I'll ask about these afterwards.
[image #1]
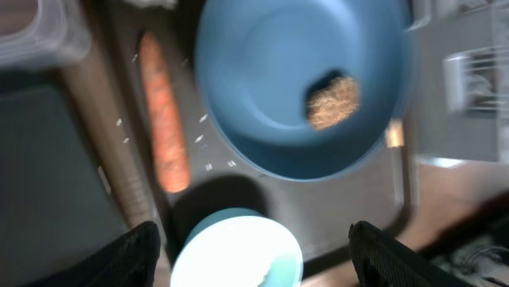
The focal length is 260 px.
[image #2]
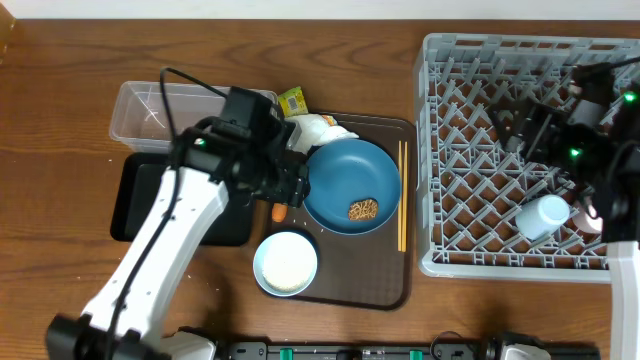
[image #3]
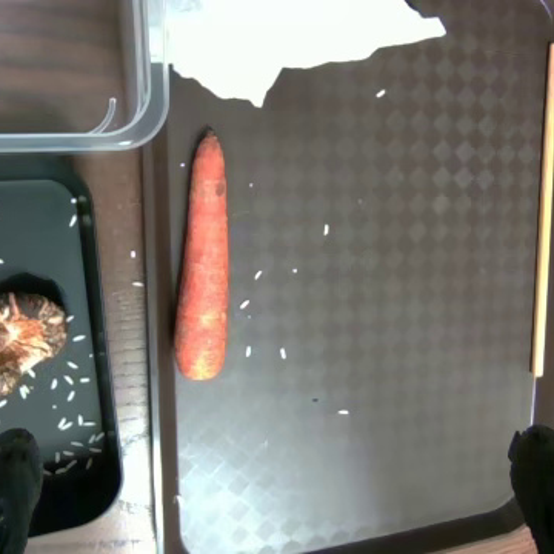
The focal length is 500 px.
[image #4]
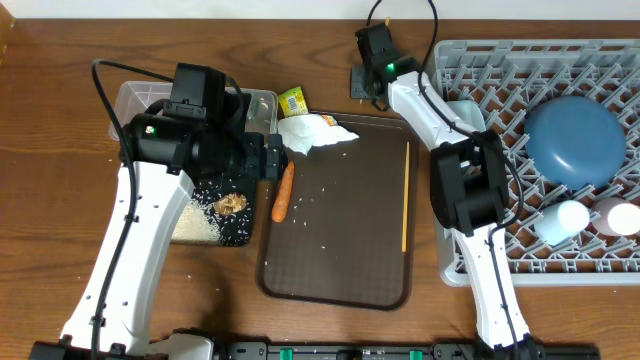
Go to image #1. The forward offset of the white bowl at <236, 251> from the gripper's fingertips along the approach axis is one hundred twenty-three millimetres.
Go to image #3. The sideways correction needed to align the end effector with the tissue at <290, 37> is five millimetres right.
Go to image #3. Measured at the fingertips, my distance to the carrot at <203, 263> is one hundred ninety-one millimetres.
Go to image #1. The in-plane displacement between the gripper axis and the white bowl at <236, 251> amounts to twenty millimetres left and one hundred forty-eight millimetres down.
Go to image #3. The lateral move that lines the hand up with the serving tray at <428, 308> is one hundred two millimetres right.
